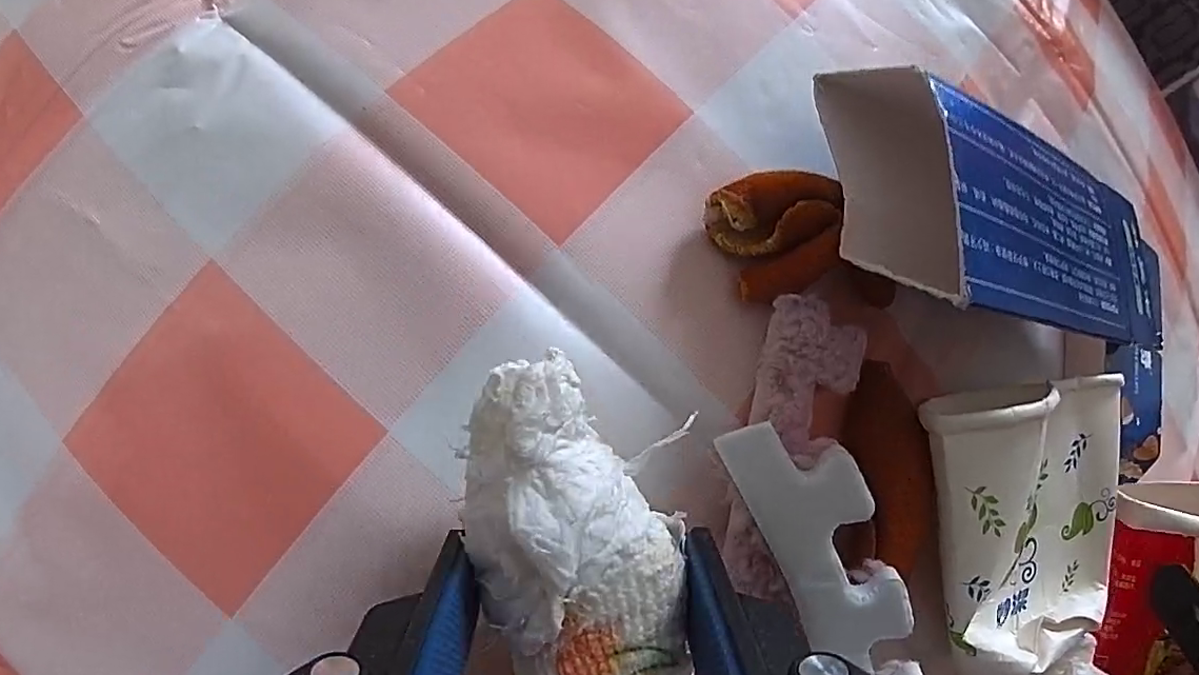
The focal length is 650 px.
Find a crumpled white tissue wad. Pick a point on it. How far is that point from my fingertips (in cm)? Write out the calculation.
Where the fingertips would meet: pixel (579, 560), depth: about 13.1 cm
Crumpled white tissue wad: pixel (583, 600), depth: about 9.9 cm
Ahead = object depth - fingertip depth = 9.9 - 13.1 = -3.2 cm
Right of the fingertips: about 0.1 cm
Down from the fingertips: about -0.2 cm
Distance = sqrt(ahead^2 + right^2 + down^2) = sqrt((-3.2)^2 + 0.1^2 + (-0.2)^2) = 3.2 cm
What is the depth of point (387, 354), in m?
0.13
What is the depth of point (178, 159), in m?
0.12
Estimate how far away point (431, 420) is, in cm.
13.4
